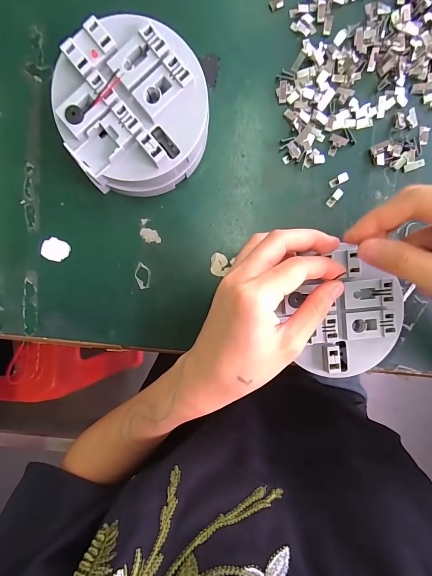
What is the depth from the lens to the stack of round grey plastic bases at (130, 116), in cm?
22.3
